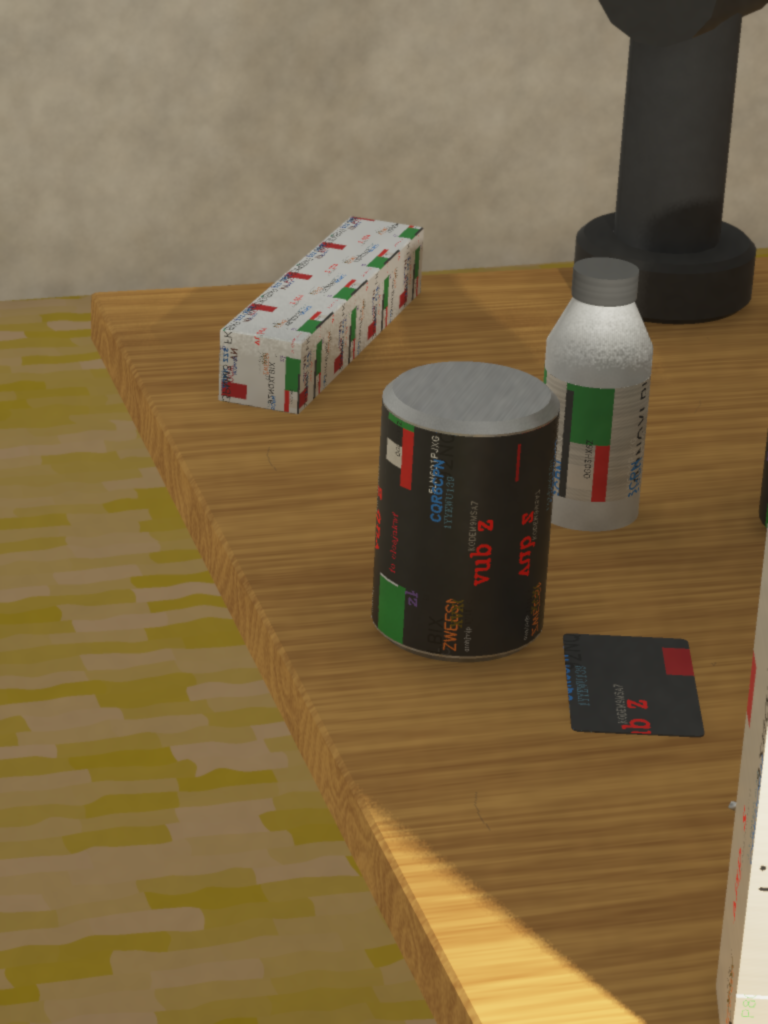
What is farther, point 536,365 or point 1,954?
point 1,954

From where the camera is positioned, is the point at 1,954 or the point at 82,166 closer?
the point at 1,954

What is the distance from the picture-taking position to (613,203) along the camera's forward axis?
420.4cm

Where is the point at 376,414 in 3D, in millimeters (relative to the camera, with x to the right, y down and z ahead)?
(-4, -49, 1452)

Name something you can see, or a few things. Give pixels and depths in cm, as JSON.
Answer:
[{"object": "box", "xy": [320, 315], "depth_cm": 146.5}, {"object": "card", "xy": [631, 685], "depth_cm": 119.7}]

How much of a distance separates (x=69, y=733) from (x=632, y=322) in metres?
1.651

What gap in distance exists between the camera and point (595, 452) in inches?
51.93

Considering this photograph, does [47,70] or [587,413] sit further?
[47,70]

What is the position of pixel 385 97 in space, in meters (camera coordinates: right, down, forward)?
(0.002, -0.580, 4.021)

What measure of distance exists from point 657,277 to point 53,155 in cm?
243.0

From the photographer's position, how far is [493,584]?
3.913 feet

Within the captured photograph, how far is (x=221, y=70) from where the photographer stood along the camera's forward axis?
3.928 meters

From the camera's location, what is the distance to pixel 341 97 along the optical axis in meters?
4.000

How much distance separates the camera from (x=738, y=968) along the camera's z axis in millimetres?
930

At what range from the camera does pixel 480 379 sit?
1.206 metres

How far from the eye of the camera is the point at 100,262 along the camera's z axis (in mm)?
3988

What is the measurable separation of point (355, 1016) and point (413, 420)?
1.362 m

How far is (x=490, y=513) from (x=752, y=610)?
15.5 centimetres
